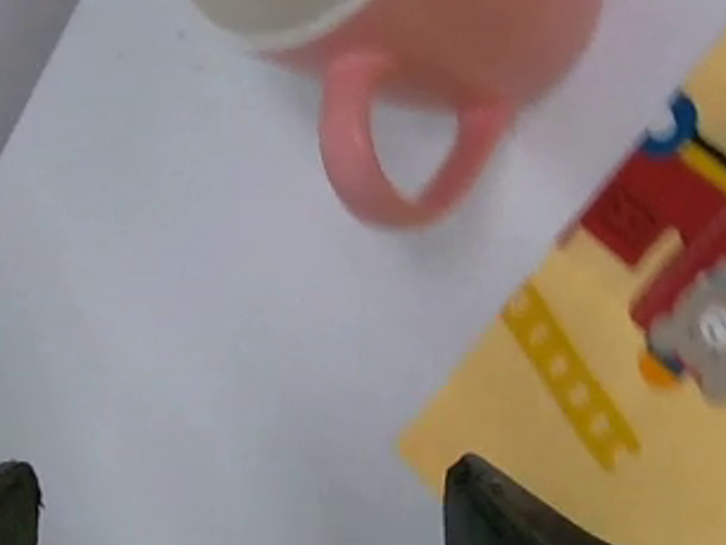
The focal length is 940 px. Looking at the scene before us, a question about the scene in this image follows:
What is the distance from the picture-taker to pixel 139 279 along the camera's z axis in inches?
15.01

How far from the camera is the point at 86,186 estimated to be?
1.344 ft

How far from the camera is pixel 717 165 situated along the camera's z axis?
0.822 feet

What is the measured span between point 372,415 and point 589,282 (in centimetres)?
8.2

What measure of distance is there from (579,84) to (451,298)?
0.233 feet

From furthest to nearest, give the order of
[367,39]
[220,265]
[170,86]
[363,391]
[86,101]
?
1. [86,101]
2. [170,86]
3. [220,265]
4. [363,391]
5. [367,39]

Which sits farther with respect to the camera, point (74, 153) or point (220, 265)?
point (74, 153)

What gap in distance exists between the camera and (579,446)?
0.261 metres

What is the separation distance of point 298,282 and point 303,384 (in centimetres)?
3.6

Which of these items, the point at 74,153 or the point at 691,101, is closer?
the point at 691,101

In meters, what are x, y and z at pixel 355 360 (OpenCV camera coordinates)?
(-0.003, 0.029, 0.311)

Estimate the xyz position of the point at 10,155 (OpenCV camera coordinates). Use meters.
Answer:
(-0.172, -0.057, 0.450)

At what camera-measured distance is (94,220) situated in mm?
405

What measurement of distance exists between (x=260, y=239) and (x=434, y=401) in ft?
0.309

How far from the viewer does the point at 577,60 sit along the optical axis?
0.278 m

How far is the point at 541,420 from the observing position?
26.9 cm

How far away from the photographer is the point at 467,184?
249mm

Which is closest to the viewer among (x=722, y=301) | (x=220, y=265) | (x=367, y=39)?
(x=367, y=39)

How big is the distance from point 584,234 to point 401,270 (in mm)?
61

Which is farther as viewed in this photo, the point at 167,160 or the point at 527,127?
the point at 167,160

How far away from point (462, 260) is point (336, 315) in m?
0.050

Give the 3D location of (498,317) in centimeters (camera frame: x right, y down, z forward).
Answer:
(3.9, 1.4, 28.1)

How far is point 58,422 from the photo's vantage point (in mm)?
403
